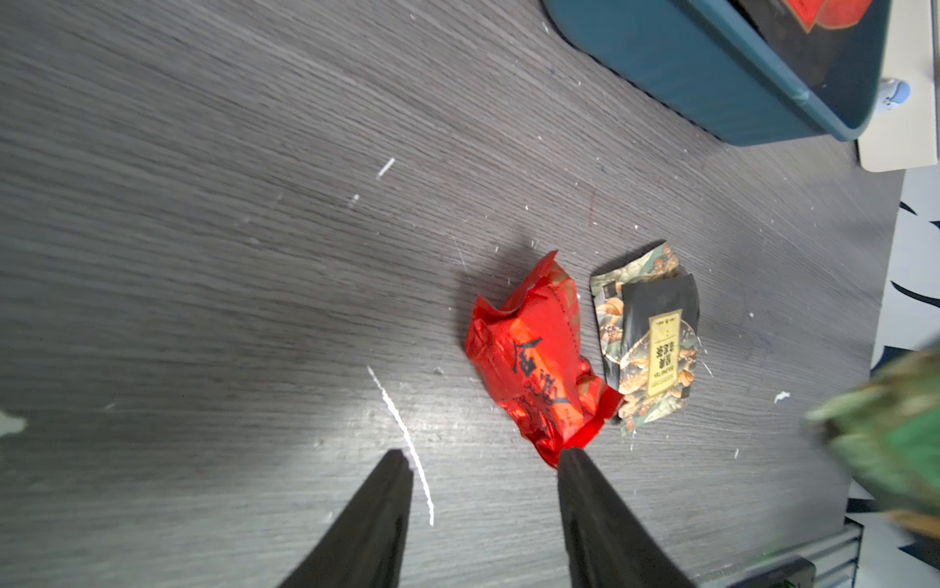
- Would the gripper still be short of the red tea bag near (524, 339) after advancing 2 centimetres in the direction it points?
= Yes.
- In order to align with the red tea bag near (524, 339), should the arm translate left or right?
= right
